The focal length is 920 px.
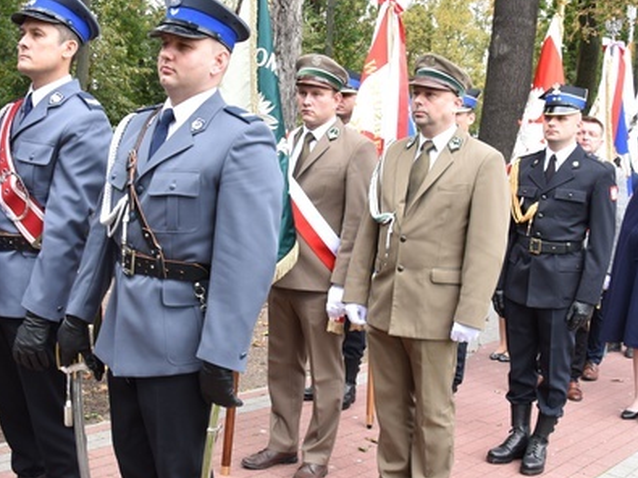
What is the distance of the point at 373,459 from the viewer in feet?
18.6

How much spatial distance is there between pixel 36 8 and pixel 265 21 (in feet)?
6.44

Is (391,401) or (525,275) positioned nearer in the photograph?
(391,401)

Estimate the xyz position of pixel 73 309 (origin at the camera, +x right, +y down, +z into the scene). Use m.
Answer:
(-0.90, 0.26, 3.34)

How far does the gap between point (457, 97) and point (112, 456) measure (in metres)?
2.80

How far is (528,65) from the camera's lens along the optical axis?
11040 millimetres

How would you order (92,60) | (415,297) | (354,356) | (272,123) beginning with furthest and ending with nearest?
1. (92,60)
2. (354,356)
3. (272,123)
4. (415,297)

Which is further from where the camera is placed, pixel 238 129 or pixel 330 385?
pixel 330 385

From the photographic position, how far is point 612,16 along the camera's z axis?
15.6 meters

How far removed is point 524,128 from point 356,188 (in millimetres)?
4040

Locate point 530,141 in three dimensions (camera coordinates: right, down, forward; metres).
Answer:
(1.97, -0.91, 8.70)

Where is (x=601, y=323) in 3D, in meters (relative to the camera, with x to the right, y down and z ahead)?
(2.31, 0.70, 7.61)

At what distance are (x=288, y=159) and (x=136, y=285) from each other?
2.25m

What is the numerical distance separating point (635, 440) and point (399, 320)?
2858 millimetres

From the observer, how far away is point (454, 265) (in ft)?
14.8

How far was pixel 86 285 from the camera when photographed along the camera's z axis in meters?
3.38

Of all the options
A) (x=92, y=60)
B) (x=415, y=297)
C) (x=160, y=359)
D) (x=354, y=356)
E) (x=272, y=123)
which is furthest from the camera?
(x=92, y=60)

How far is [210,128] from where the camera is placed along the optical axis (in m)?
3.26

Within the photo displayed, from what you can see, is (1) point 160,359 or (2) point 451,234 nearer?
(1) point 160,359

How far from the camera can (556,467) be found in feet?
18.8

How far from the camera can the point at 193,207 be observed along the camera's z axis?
320 cm

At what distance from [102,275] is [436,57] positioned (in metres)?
1.99

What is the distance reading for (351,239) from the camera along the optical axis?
5121mm
